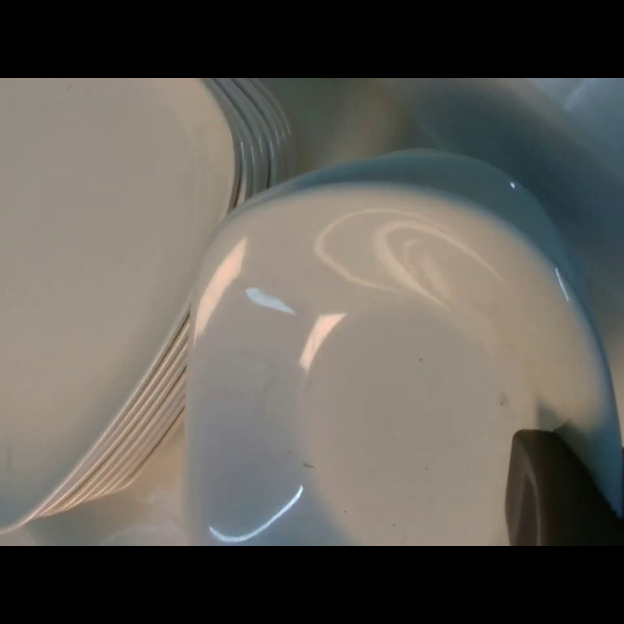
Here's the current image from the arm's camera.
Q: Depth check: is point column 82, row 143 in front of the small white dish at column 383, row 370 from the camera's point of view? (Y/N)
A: N
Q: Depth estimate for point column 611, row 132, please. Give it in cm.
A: 23.9 cm
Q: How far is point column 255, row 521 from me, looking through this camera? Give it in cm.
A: 18.5 cm
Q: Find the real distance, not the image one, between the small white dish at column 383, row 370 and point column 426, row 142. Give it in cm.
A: 14.4 cm
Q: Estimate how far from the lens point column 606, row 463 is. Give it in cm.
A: 9.8 cm
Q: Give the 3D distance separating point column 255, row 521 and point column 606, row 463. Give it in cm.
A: 11.8 cm
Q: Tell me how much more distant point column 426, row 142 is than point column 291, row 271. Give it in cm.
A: 9.9 cm
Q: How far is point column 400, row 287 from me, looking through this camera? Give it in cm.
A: 16.0 cm
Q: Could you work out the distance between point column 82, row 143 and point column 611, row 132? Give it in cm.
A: 23.1 cm
